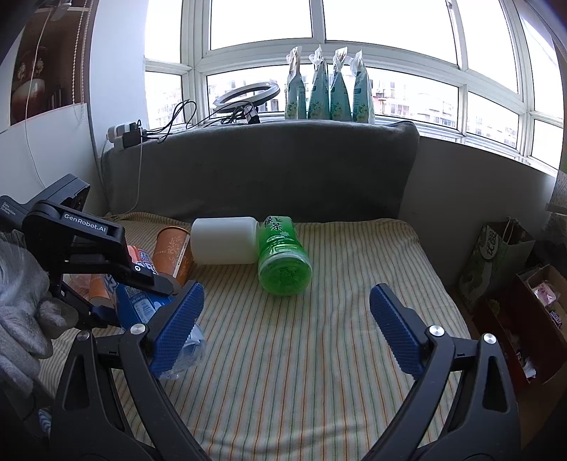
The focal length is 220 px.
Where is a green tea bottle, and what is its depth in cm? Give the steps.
Location: (284, 265)
Opposite edges: (259, 256), (306, 255)
Size in pixels = √((306 - 259)² + (256 - 255)²) = 47 px
True size ≈ 5.8 cm
Depth = focal length × true size / size in pixels = 220 × 5.8 / 47 = 27.1 cm
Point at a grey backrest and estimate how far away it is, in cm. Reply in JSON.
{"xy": [304, 170], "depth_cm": 43.0}
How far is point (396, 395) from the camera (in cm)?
13.8
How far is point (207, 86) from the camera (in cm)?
104.6
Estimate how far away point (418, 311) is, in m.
0.219
